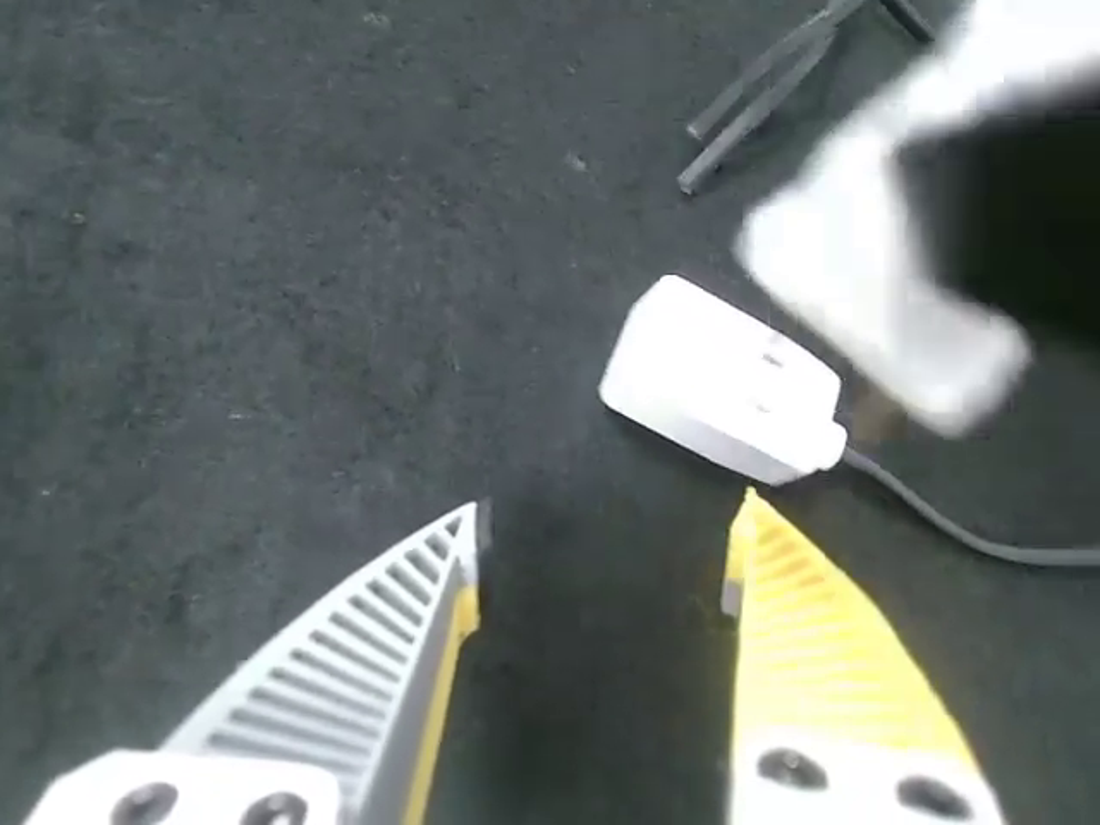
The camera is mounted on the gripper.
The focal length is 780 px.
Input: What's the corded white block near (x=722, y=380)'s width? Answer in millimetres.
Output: 33
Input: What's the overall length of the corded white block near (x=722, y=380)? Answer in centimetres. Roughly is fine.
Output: 6
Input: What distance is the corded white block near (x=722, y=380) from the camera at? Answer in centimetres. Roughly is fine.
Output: 17
